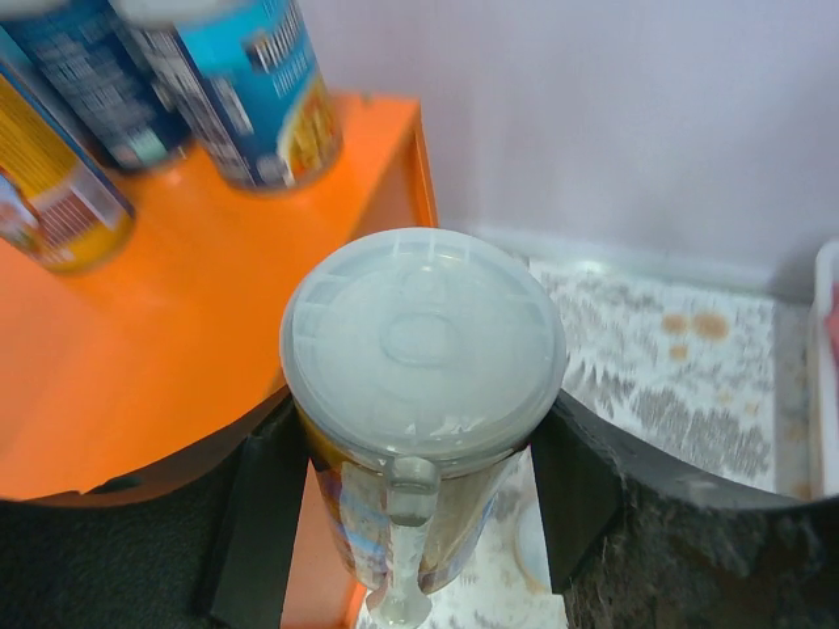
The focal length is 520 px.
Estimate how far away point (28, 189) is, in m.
0.256
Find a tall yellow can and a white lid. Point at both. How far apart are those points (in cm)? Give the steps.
Tall yellow can: at (66, 215), depth ≈ 27.5 cm
White lid: at (424, 341), depth ≈ 11.1 cm
Offset across the image ≈ 20.4 cm
Depth offset = 27.5 − 11.1 = 16.4 cm
Distance = √(offset across the image² + depth offset²) = √(20.4² + 16.4²) = 26.2 cm
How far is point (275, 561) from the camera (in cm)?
10.6
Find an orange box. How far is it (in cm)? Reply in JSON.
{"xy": [140, 354], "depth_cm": 26.9}
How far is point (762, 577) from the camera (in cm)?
5.0
